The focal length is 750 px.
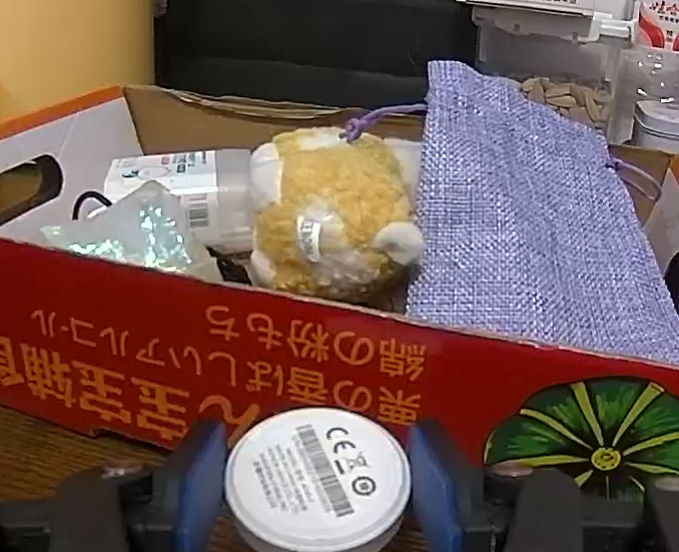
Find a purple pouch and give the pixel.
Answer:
[527,219]

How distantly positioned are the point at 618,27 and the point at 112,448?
435 mm

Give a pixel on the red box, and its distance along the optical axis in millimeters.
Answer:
[216, 340], 197 millimeters

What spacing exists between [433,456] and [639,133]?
0.473 m

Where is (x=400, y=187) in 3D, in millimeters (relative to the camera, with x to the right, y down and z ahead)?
(20, -29, 246)

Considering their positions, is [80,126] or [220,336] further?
[80,126]

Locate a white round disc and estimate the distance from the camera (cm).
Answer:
[316,485], 12.7 cm

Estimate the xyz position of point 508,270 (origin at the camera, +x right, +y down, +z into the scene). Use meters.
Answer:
(0.054, -0.001, 0.233)

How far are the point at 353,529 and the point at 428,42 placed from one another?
18.88 inches

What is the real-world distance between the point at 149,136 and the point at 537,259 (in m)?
0.282

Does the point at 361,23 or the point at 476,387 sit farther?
the point at 361,23

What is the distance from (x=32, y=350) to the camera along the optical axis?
22.4 centimetres

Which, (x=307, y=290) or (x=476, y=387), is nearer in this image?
(x=476, y=387)

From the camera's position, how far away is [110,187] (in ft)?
1.133

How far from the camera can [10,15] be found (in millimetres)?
471

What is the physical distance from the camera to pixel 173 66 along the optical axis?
24.45 inches

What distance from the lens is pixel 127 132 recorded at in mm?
433

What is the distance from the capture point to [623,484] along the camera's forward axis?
17.7 centimetres

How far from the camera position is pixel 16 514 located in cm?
8.9

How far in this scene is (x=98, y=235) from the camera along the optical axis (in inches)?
8.73
